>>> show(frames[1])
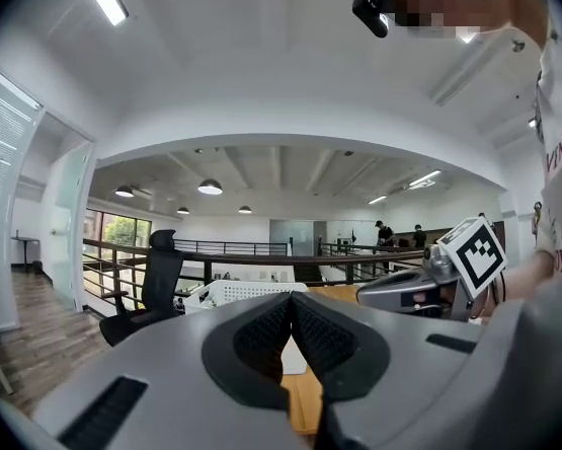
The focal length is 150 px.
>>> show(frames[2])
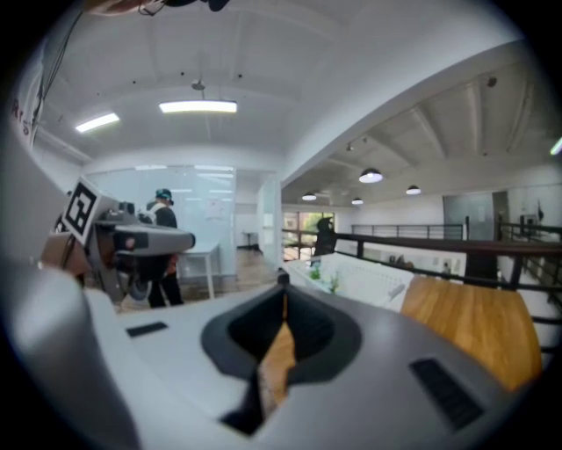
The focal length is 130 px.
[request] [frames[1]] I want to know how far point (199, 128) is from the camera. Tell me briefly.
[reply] 4.4 ft.
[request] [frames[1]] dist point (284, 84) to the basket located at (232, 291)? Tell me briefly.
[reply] Looks like 6.9 ft.
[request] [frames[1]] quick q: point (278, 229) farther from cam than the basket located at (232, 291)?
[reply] Yes.
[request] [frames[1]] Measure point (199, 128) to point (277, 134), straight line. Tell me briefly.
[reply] Roughly 2.7 ft.
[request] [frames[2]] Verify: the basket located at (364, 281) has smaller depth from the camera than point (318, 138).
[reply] Yes.
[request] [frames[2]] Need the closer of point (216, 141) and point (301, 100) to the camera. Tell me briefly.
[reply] Closer: point (301, 100)
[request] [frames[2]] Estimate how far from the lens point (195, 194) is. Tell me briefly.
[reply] I'd estimate 8.1 ft.
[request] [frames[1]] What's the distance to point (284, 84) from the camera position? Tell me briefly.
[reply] About 4.6 ft.
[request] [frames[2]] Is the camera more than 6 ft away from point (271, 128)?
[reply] Yes.
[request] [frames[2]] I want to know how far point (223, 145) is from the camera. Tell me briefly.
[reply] I'd say 8.6 ft.
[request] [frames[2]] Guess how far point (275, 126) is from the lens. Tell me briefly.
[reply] I'd say 9.4 ft.
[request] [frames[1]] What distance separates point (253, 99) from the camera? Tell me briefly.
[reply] Its depth is about 4.5 ft.
